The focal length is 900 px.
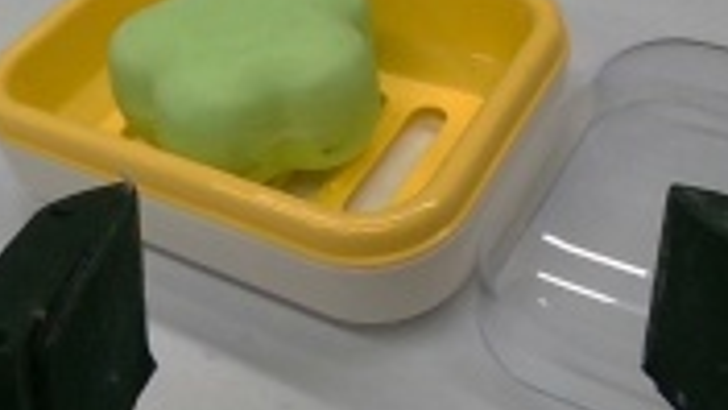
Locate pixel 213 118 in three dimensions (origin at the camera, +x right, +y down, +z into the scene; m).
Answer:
(-0.033, -0.019, 0.192)

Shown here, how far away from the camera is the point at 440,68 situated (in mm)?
237

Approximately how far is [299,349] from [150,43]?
0.077 metres

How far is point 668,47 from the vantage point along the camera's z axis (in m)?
0.252

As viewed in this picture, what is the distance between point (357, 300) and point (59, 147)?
7.8 cm

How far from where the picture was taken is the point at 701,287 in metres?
0.090

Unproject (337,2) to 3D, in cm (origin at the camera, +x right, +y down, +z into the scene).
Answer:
(-0.7, -4.8, 21.2)

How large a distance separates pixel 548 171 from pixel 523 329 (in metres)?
0.046

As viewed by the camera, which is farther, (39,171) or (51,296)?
(39,171)

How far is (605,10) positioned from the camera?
0.267 meters

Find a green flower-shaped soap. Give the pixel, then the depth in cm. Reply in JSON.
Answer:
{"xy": [246, 60], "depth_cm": 19.6}

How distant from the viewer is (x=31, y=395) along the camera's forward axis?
0.064 meters

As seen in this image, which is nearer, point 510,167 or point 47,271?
point 47,271

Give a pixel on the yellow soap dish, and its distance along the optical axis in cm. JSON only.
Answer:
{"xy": [72, 60], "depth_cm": 23.8}

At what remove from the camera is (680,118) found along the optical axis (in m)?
0.231

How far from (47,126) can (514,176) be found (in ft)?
0.350

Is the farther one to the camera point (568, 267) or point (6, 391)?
point (568, 267)

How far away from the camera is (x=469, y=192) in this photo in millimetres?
181

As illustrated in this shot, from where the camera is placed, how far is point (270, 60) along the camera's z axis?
196 millimetres
